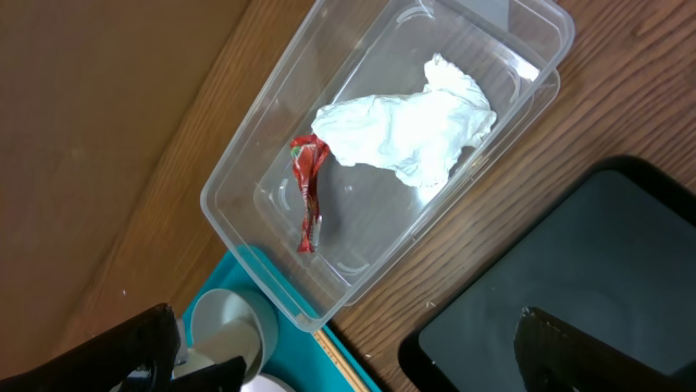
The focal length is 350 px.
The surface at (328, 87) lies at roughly 16 inches from the camera.
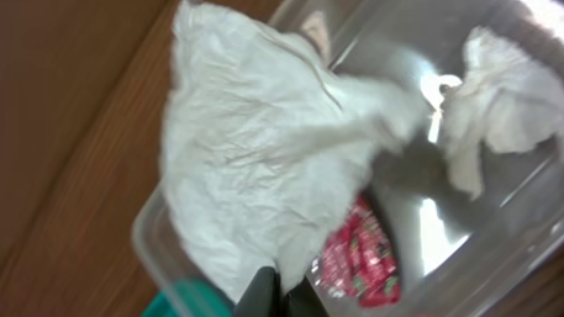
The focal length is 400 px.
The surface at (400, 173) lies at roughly 12 inches from the camera.
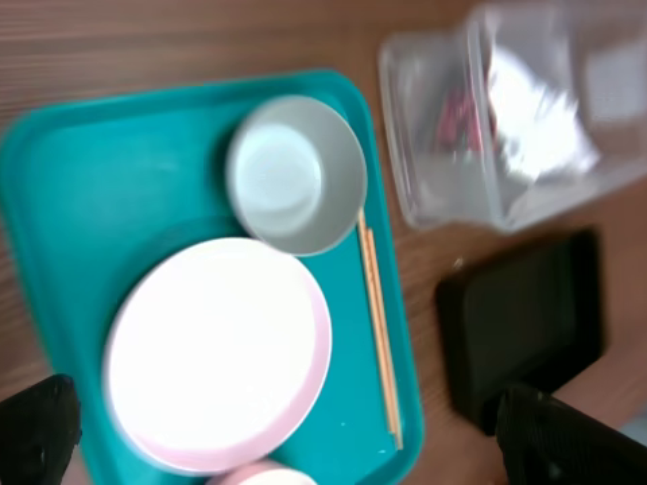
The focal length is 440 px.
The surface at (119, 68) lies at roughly 12 inches from the camera.
